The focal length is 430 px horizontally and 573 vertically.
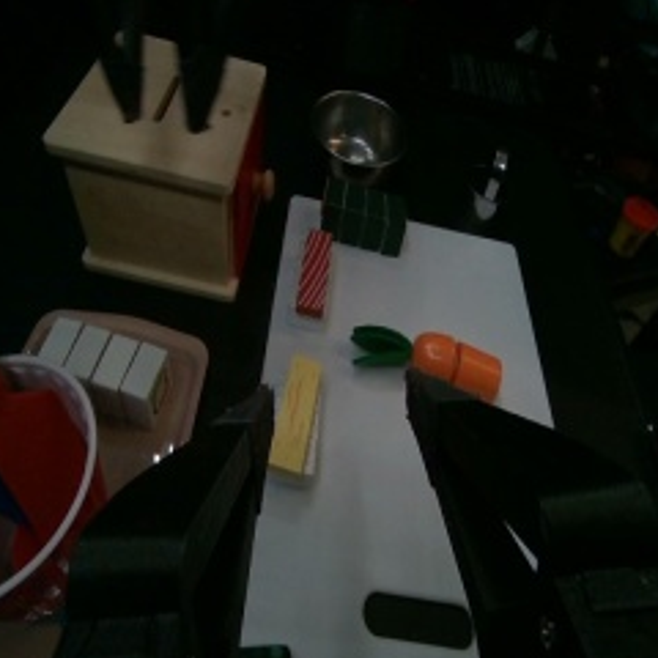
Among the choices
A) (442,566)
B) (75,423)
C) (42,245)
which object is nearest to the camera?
(75,423)

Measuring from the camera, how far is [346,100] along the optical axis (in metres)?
0.548

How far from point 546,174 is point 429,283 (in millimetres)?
271

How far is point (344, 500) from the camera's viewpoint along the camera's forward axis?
33.6 centimetres

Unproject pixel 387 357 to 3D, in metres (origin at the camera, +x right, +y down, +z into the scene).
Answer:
(0.052, 0.019, 0.379)

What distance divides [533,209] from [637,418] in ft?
0.751

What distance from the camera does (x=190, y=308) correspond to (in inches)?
15.85

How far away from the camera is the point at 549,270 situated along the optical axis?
1.639ft

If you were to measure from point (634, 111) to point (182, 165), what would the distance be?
0.711 m

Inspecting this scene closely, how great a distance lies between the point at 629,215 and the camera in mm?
775

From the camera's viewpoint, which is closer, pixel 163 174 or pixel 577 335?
pixel 163 174

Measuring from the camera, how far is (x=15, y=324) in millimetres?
370

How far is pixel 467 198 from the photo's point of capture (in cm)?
54.1

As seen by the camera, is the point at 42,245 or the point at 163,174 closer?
the point at 163,174

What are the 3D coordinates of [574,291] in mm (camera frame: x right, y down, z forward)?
(282, -32, 488)

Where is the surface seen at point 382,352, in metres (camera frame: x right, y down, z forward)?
(0.047, 0.015, 0.378)

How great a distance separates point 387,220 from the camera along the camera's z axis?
44.2cm

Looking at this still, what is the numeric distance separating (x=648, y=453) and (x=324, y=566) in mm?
319

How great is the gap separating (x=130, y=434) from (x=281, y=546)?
13.5cm

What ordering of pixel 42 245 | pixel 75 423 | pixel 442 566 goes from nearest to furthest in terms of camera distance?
pixel 75 423 → pixel 442 566 → pixel 42 245

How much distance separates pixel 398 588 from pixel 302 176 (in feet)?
1.164

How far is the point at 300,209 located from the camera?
48.7 centimetres

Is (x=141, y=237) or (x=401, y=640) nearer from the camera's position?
(x=401, y=640)
